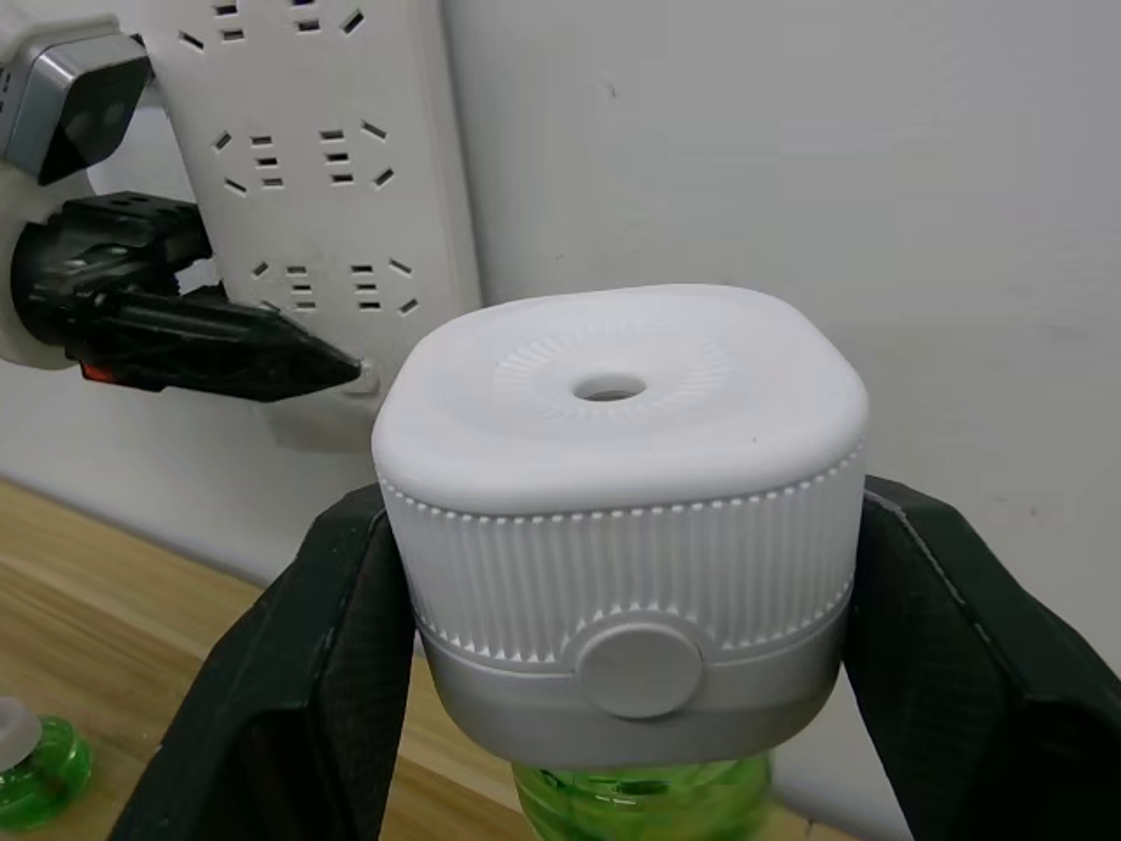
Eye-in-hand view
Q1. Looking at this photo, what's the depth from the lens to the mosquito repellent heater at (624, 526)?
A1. The camera is 0.065 meters from the mosquito repellent heater at (624, 526).

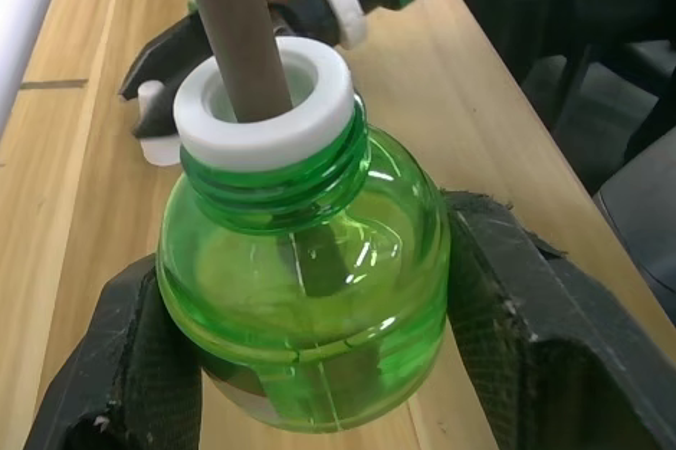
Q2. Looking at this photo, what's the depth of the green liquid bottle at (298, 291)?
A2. The camera is 0.073 meters from the green liquid bottle at (298, 291).

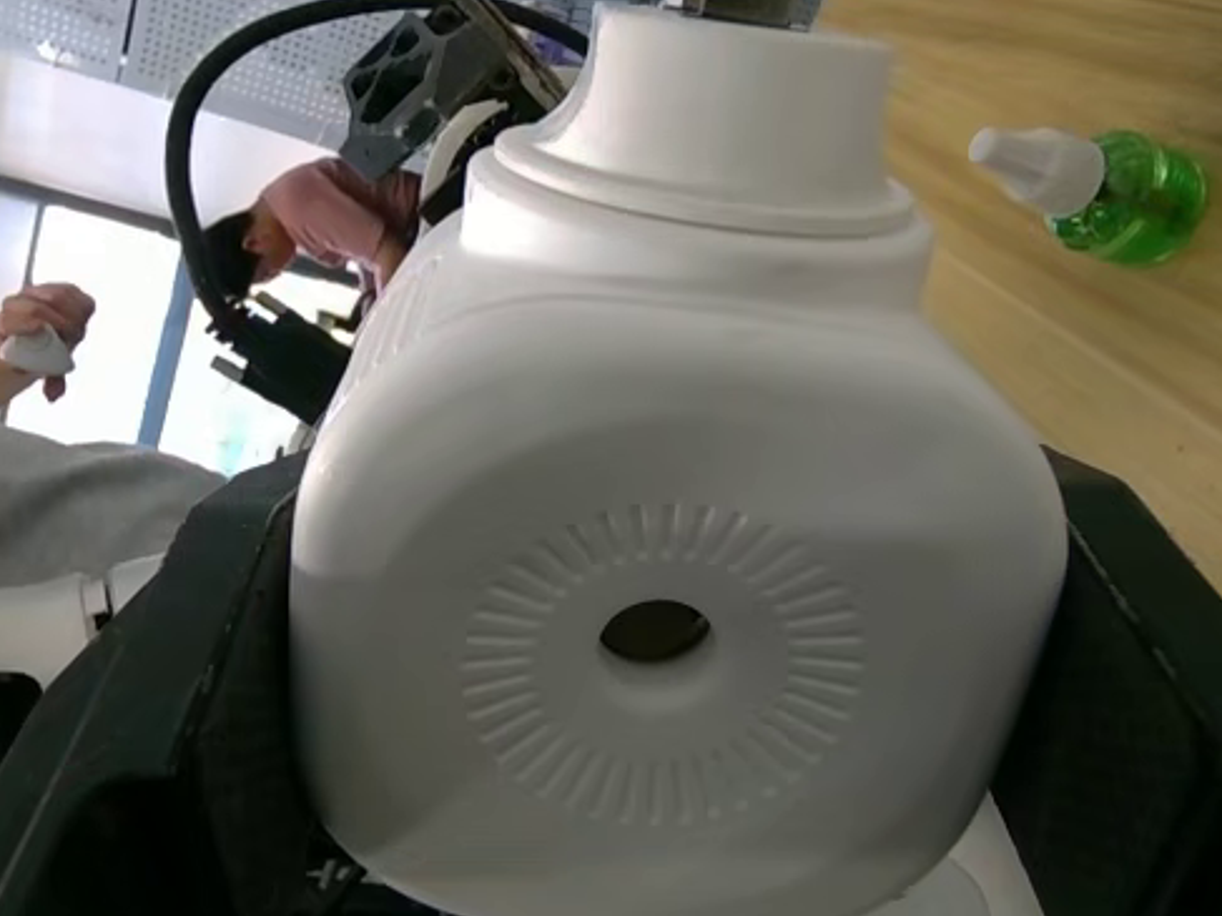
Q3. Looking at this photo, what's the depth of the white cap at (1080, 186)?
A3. The camera is 0.313 meters from the white cap at (1080, 186).

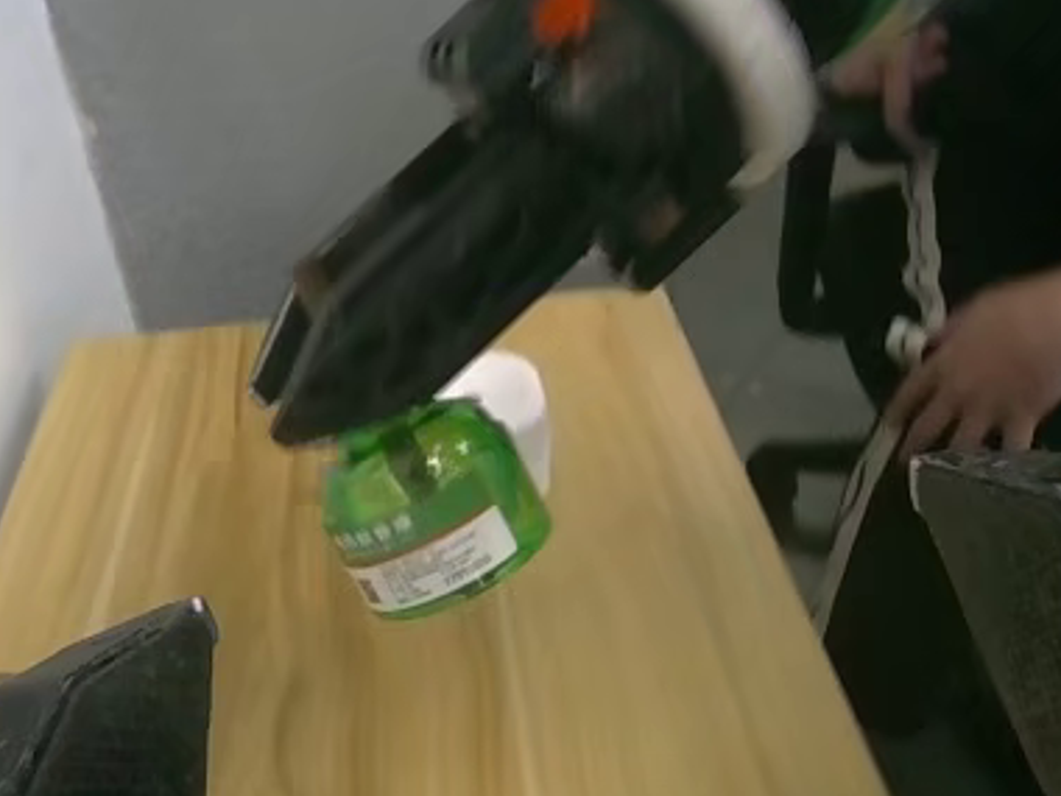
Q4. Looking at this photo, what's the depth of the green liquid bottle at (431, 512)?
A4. The camera is 0.218 meters from the green liquid bottle at (431, 512).

